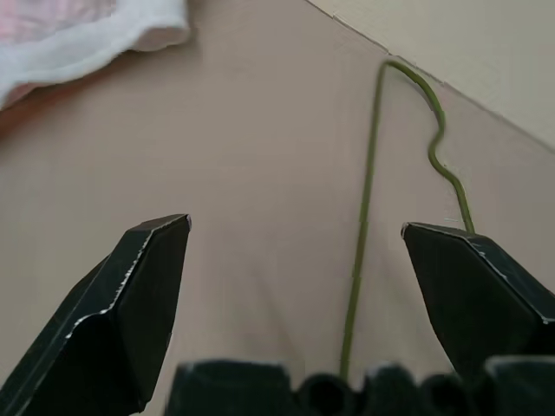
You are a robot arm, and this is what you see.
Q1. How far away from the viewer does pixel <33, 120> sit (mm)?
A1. Pixel <33, 120> is at a depth of 195 mm.

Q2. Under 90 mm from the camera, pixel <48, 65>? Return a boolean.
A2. False

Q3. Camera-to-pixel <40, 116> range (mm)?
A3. The depth of pixel <40, 116> is 197 mm.

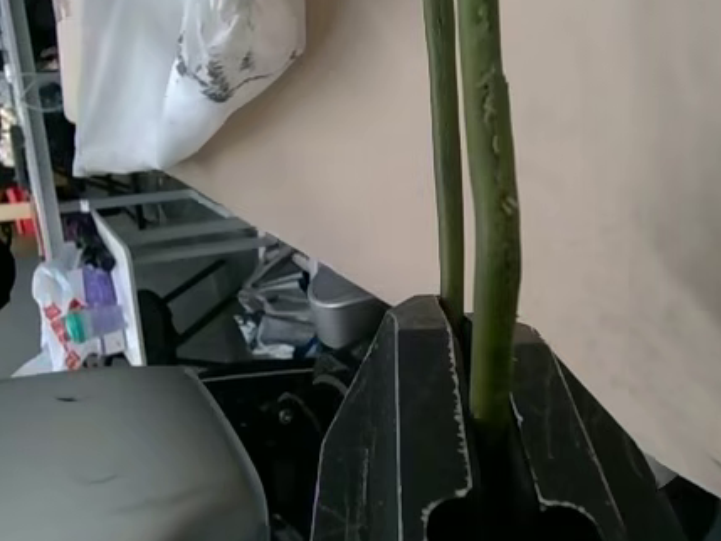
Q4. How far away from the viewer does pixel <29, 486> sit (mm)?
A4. Pixel <29, 486> is at a depth of 284 mm.

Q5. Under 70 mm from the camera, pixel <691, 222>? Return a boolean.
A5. False

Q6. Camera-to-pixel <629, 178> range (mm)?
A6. The depth of pixel <629, 178> is 135 mm.

